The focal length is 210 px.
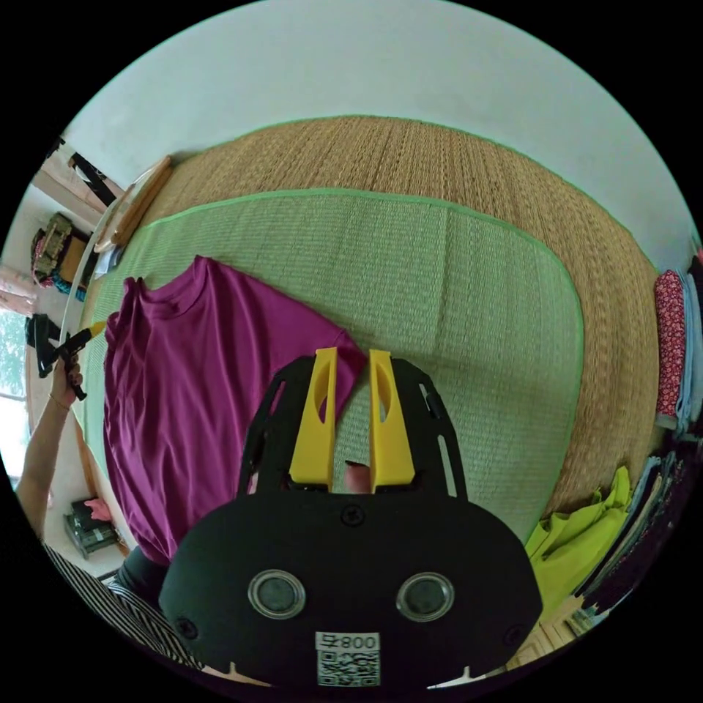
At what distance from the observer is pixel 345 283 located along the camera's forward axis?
0.853 feet

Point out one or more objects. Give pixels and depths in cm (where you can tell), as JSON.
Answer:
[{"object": "yellow-green garment", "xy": [586, 534]}, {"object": "purple short sleeve shirt", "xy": [198, 366], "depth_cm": 27.1}, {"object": "green mat", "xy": [439, 293], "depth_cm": 24.0}]

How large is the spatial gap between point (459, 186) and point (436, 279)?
0.216 metres

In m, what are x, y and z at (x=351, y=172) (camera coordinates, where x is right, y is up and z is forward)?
(0.005, 0.332, 0.284)

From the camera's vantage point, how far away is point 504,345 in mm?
222

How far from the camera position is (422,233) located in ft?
0.828

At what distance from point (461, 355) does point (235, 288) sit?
1.079 ft

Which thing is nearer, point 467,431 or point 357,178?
point 467,431

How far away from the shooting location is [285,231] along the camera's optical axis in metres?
0.285

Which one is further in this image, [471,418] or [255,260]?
[255,260]

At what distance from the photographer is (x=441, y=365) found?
0.758 ft

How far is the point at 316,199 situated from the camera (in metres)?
0.286

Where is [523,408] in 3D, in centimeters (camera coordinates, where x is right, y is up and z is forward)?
(22.9, -6.8, 20.9)

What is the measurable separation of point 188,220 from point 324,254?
15.64 inches

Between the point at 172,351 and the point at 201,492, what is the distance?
0.247m

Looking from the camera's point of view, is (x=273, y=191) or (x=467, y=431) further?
(x=273, y=191)

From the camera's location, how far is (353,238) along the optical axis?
10.52 inches

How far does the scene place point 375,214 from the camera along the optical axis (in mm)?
268
